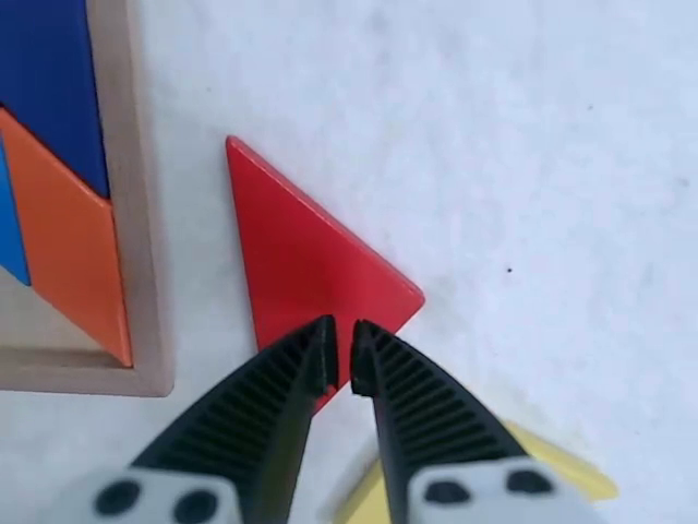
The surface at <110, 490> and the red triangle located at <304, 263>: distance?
~7.2 cm
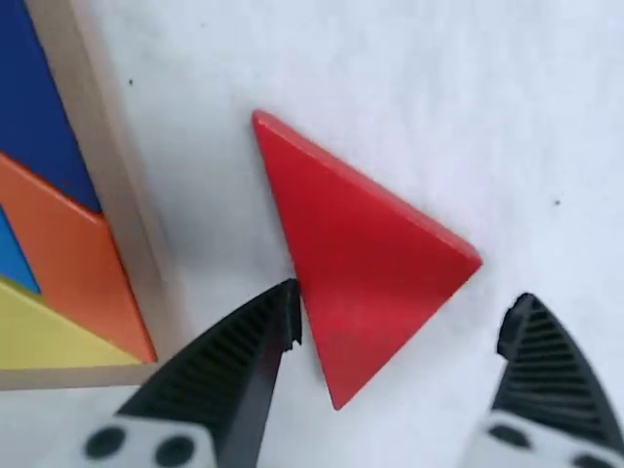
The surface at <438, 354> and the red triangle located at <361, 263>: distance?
~4.7 cm
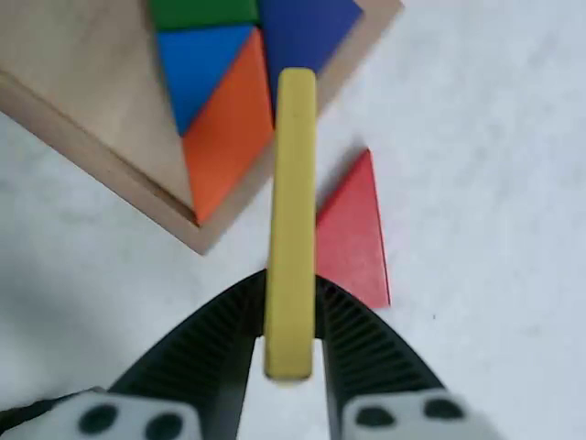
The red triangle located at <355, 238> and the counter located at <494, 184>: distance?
~6.2 cm
